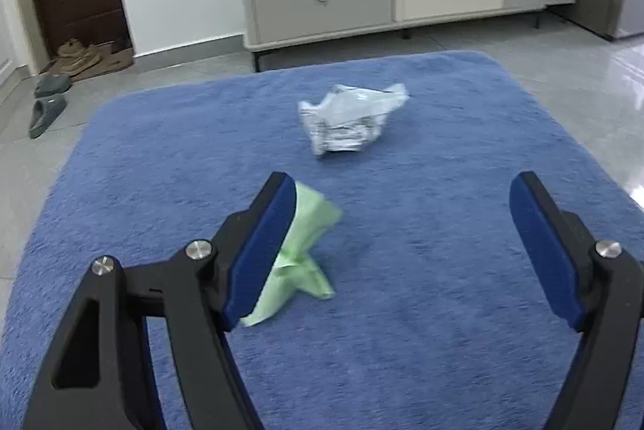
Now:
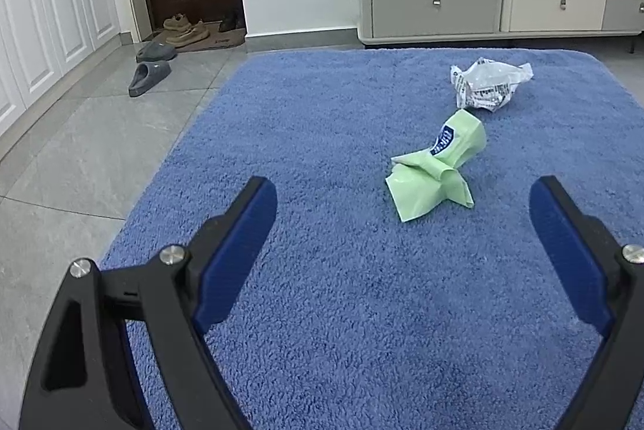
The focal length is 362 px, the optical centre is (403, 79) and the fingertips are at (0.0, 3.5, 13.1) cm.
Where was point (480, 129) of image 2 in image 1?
[323, 203]
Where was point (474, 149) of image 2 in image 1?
[322, 227]
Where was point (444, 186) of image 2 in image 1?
[289, 280]
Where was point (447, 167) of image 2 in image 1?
[286, 262]
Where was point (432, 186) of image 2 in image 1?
[275, 282]
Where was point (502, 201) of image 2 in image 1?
[369, 285]
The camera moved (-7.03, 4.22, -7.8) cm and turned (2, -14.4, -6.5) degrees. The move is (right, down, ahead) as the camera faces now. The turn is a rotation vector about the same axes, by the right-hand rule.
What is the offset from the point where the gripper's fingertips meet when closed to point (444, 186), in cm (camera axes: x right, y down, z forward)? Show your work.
Same point in image 1: (289, 280)
Lens distortion: too large to triangulate
Estimated depth ~ 28.6 cm
Right of the camera ~ 3.3 cm
Down from the camera ~ 8.7 cm
Offset = (right, down, depth) - fingertips = (3.3, 8.7, 28.6) - (0.0, 3.5, 13.1) = (3.3, 5.2, 15.5) cm
Between the fingers? no
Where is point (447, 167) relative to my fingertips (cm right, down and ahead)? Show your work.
Same point in image 1: (286, 262)
Lens distortion: too large to triangulate
Estimated depth ~ 28.0 cm
Right of the camera ~ 3.4 cm
Down from the camera ~ 7.0 cm
Offset = (right, down, depth) - fingertips = (3.4, 7.0, 28.0) - (0.0, 3.5, 13.1) = (3.4, 3.5, 14.9) cm
Between the fingers? no
